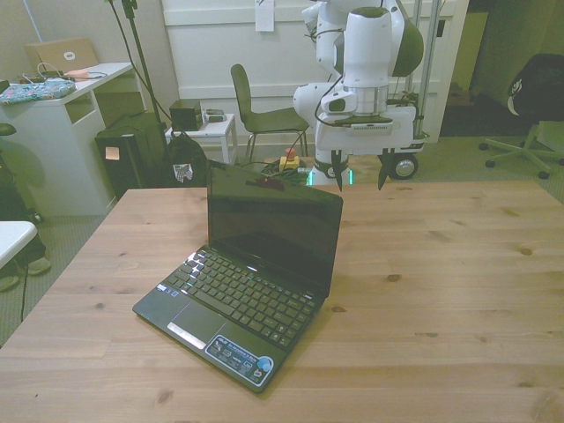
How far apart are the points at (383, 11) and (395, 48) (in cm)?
10.0
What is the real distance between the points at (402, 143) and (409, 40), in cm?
19.8
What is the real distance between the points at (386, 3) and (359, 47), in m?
0.23
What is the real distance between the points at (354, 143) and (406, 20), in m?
0.28
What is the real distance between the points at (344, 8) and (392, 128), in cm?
34.5
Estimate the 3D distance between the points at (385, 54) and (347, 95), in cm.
9.4
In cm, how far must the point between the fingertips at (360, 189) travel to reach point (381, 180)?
4.8
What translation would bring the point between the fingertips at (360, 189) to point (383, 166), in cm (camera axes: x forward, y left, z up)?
-3.7, -4.0, 4.4
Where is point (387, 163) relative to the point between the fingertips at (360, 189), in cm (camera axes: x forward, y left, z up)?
-4.1, -4.6, 5.1
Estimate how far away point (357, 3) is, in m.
0.79
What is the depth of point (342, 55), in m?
0.67
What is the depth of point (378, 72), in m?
0.62
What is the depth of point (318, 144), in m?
0.70
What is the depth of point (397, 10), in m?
0.73
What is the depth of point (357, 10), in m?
0.61
